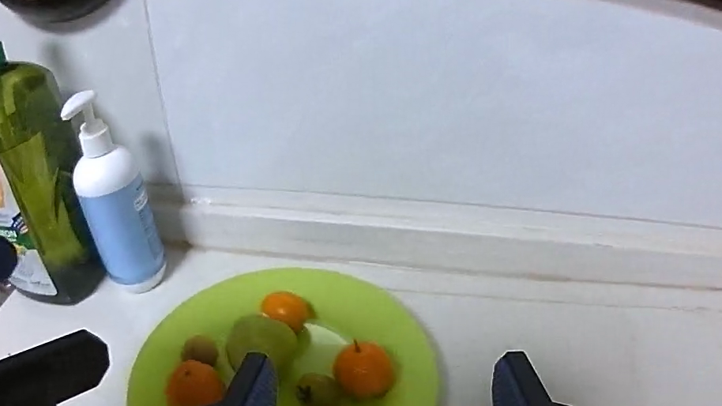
Prompt: If I'm looking into the lens and want the small orange seen at 362,366 moved next to the green soap bottle seen at 15,148, do I move it to my left or right?
Response: Right

Prompt: In a mirrored copy of the camera image, which side of the small orange seen at 362,366 would the green soap bottle seen at 15,148 appear on: left or right?
Response: Right

